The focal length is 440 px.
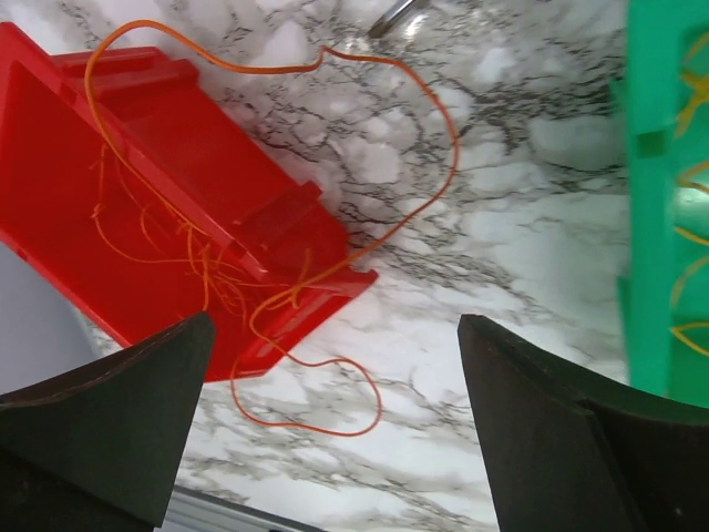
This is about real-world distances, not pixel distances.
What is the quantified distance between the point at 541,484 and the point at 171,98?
0.217 meters

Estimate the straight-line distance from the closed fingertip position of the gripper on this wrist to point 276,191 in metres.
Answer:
0.100

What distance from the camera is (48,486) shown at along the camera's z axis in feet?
0.224

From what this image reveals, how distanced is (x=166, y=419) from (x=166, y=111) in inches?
5.83

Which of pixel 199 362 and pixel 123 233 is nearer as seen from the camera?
pixel 199 362

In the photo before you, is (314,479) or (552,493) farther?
(314,479)

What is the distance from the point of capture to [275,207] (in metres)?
0.198

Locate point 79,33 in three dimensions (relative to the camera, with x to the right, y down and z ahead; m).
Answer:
(-0.159, -0.135, 0.245)

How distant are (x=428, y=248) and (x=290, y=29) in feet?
0.419

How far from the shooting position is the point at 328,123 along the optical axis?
0.721ft

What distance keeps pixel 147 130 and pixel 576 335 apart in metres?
0.231

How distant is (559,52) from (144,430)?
19.4 centimetres

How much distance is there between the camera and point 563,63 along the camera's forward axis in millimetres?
173

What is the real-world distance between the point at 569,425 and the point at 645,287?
2.92 inches

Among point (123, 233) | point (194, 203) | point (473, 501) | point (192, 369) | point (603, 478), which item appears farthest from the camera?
point (473, 501)

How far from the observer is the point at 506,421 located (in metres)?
0.106

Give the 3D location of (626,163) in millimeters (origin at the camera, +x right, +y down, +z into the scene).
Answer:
(114, -46, 182)

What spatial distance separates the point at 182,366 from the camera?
0.395 feet

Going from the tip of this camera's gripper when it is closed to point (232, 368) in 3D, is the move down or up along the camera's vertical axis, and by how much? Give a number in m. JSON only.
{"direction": "down", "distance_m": 0.040}

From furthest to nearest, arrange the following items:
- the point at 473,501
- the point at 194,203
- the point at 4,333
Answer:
the point at 4,333 → the point at 473,501 → the point at 194,203

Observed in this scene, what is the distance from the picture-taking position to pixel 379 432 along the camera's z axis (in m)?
0.322

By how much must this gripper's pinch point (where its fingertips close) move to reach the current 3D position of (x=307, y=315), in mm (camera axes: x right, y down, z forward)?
(-21, 6, 91)

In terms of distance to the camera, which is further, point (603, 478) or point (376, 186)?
point (376, 186)

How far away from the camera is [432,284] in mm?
245

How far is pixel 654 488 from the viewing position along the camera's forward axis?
0.189 ft

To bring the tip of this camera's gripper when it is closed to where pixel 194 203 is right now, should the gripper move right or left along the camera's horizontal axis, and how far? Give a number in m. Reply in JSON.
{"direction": "left", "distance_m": 0.059}

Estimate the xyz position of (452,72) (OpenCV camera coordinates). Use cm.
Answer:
(4.2, -8.7, 18.9)
